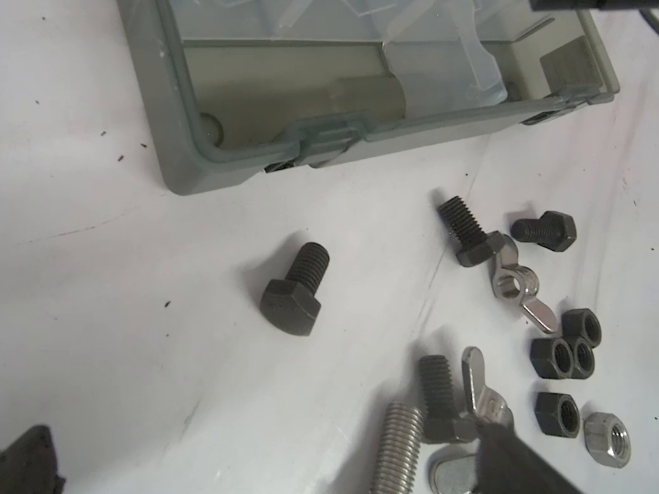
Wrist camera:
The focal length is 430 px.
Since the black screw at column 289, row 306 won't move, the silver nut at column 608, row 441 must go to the left in the image to meet it.
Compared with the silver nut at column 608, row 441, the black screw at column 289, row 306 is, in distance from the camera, closer.
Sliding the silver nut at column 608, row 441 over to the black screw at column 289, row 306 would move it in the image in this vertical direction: up.
